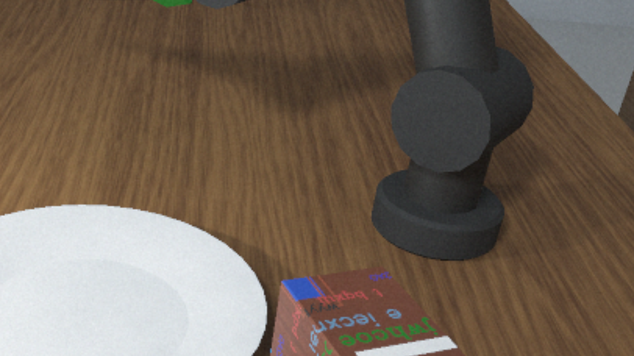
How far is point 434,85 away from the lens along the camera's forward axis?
2.312 ft

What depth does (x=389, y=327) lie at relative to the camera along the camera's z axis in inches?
15.90

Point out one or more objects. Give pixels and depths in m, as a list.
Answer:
- plate [81,313]: 0.610 m

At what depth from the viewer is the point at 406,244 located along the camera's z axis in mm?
754

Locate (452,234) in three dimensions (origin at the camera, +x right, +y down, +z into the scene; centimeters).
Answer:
(10.9, 4.7, 74.1)

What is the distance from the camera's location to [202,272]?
66.5cm

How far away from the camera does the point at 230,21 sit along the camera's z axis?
1263mm

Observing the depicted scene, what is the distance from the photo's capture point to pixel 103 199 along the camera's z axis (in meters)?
0.77

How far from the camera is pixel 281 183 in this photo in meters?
0.84

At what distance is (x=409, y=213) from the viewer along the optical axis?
0.75m

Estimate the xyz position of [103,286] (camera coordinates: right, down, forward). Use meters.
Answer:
(-0.160, 0.081, 0.643)
